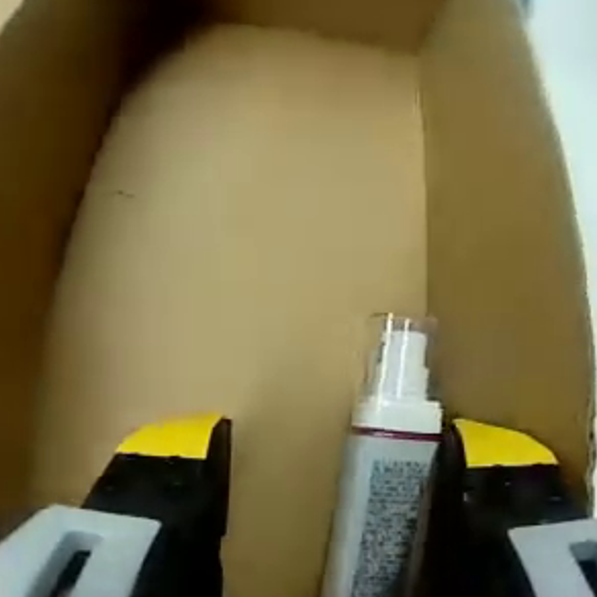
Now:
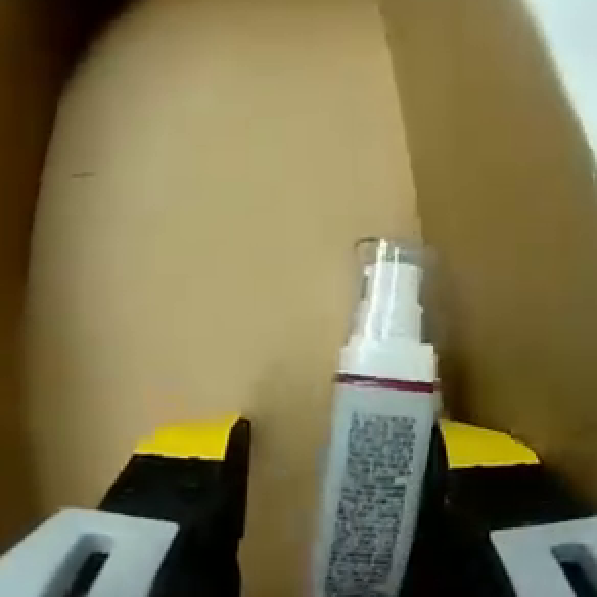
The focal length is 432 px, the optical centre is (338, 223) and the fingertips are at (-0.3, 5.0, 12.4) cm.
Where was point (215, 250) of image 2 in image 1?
[244, 289]
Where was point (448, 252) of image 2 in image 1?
[451, 321]
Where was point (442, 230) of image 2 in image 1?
[443, 300]
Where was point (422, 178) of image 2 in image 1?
[434, 256]
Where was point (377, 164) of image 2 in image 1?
[395, 235]
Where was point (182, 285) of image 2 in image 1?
[209, 315]
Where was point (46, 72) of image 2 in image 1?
[105, 88]
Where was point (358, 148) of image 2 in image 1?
[382, 218]
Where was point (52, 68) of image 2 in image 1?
[110, 85]
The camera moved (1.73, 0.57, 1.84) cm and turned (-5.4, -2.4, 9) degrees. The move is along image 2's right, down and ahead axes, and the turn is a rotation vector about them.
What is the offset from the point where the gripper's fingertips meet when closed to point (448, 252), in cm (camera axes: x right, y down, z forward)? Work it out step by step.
In image 1: (451, 321)
Lens distortion: too large to triangulate
Depth ~ 13.0 cm
Right of the camera = (x - centre x) * depth / focal length = (448 - 338) * 13.0 / 432 = 3.3 cm
Down from the camera = (y - centre y) * depth / focal length = (252 - 223) * 13.0 / 432 = 0.9 cm
From the fingertips = (right, down, depth) - fingertips = (3.3, 0.9, 13.0) - (-0.3, 5.0, 12.4) = (3.6, -4.1, 0.6) cm
Between the fingers? no
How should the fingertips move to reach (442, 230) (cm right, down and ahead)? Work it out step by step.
In image 1: (443, 300)
Lens distortion: too large to triangulate
Depth ~ 13.4 cm
Right of the camera = (x - centre x) * depth / focal length = (442 - 338) * 13.4 / 432 = 3.2 cm
Down from the camera = (y - centre y) * depth / focal length = (230 - 223) * 13.4 / 432 = 0.2 cm
From the fingertips = (right, down, depth) - fingertips = (3.2, 0.2, 13.4) - (-0.3, 5.0, 12.4) = (3.5, -4.8, 1.0) cm
Between the fingers? no
